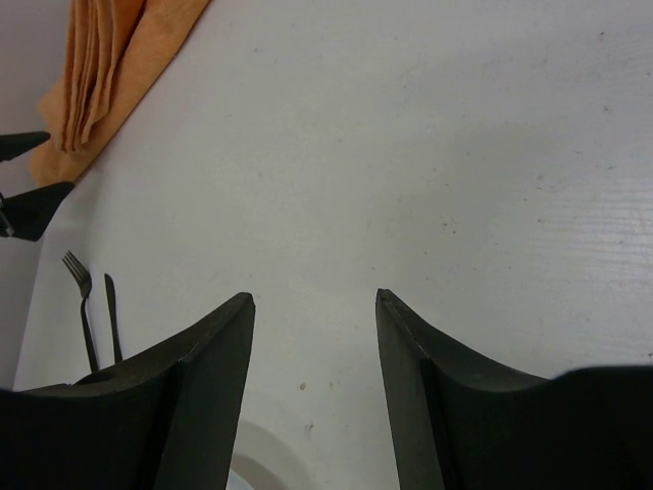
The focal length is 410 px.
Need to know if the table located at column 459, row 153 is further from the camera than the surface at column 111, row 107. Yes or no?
no
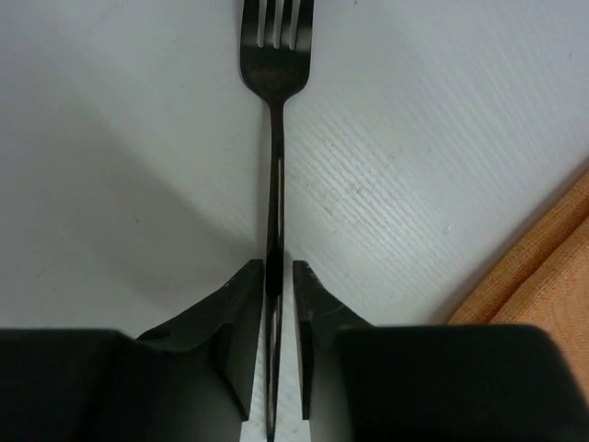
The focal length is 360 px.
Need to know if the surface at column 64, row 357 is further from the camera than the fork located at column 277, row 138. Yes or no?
no
